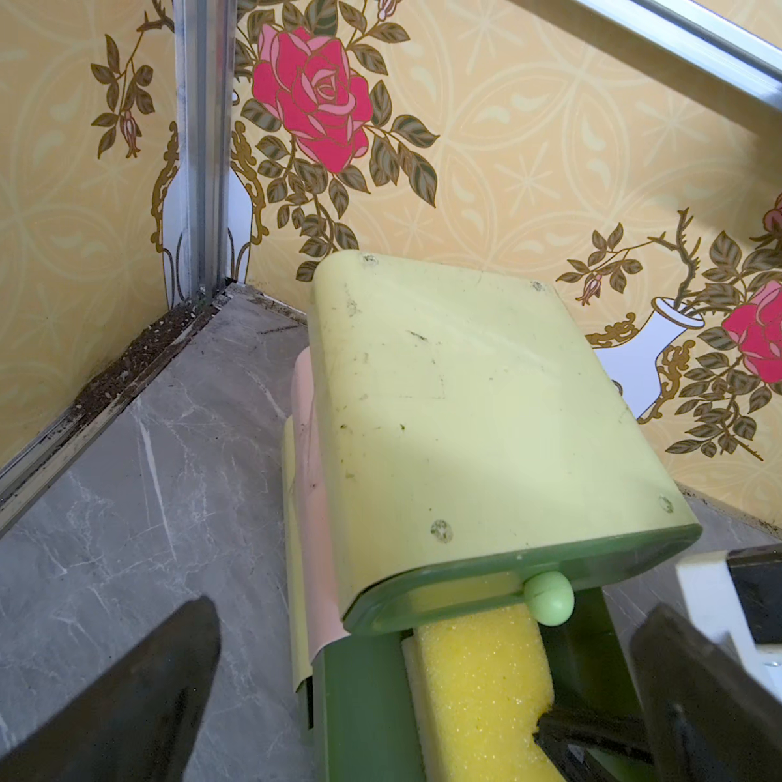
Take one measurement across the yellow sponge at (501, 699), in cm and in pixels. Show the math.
True size ≈ 7.7 cm
Endpoints: (418, 714), (553, 690)
Size in pixels = √((553 − 418)² + (714 − 690)²) = 137 px
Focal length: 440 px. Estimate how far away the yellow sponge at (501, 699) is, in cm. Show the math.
Distance = focal length × true size / size in pixels = 440 × 7.7 / 137 = 24.7 cm
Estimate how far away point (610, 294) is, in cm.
49.4
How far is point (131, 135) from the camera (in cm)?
38.2
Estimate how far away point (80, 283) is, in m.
0.392
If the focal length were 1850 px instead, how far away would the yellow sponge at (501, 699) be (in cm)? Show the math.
Distance = focal length × true size / size in pixels = 1850 × 7.7 / 137 = 104.0 cm
